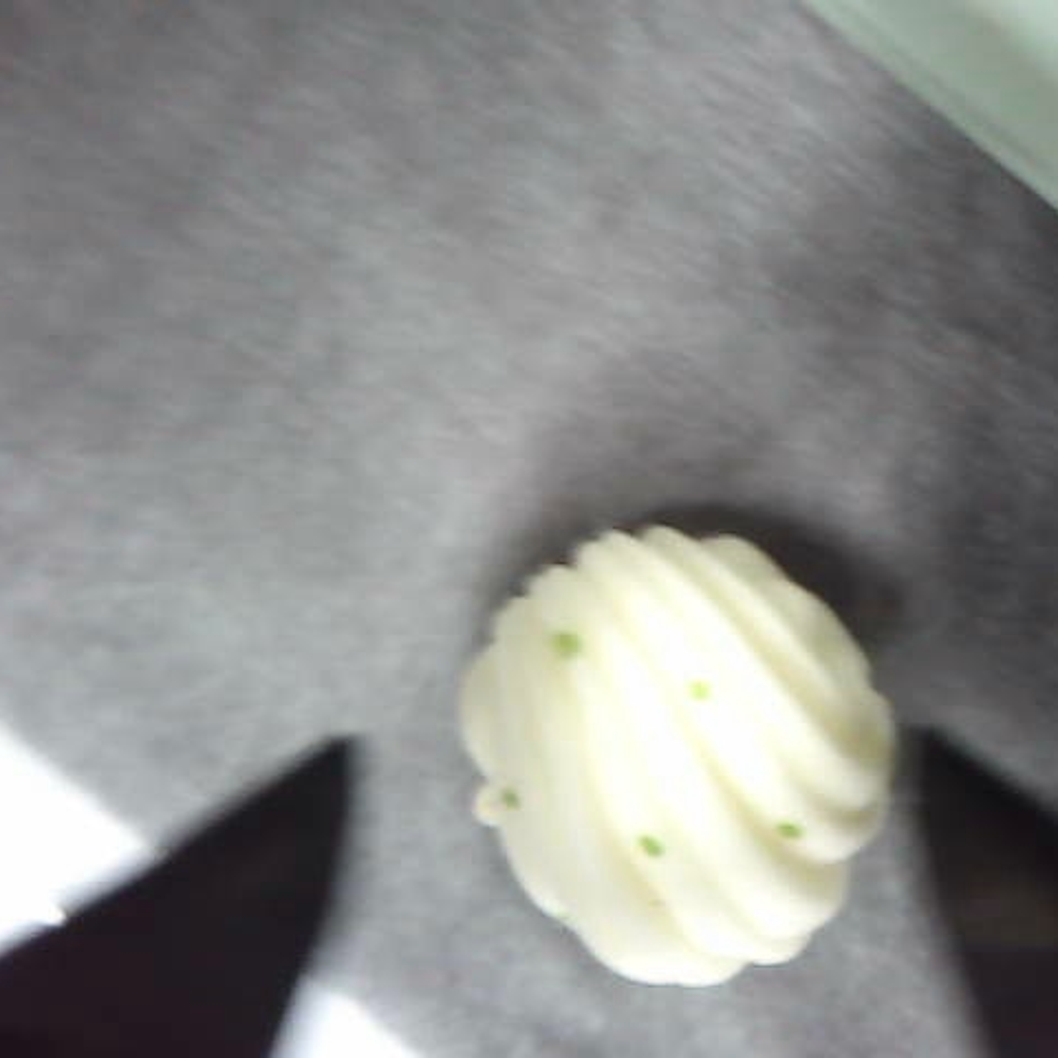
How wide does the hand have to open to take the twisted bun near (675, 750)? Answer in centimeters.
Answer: ~5.7 cm
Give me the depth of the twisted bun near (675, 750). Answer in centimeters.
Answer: ~11.3 cm
